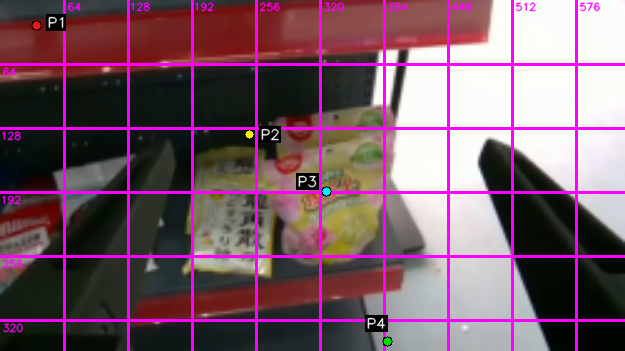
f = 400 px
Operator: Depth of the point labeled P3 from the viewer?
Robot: 542 mm
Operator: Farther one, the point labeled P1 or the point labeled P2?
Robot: the point labeled P2
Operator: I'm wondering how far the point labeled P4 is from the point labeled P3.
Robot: 665 mm
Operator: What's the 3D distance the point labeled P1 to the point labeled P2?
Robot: 509 mm
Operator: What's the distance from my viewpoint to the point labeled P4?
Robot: 1042 mm
